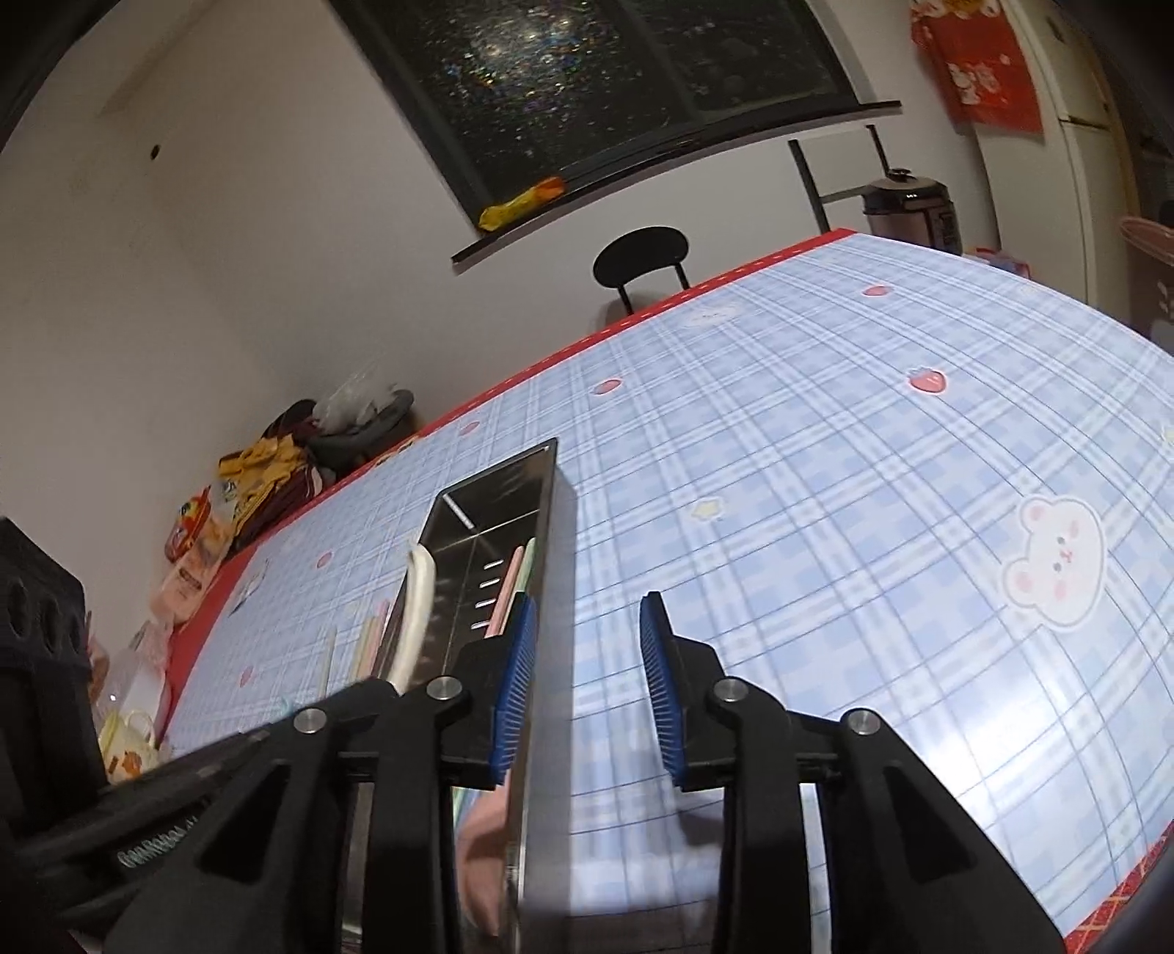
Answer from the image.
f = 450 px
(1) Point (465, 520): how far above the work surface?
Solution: approx. 1.8 centimetres
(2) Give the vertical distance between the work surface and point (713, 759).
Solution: approx. 8.1 centimetres
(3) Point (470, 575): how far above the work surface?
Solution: approx. 0.0 centimetres
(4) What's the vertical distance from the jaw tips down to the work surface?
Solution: approx. 6.3 centimetres
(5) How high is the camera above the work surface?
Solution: approx. 15.8 centimetres
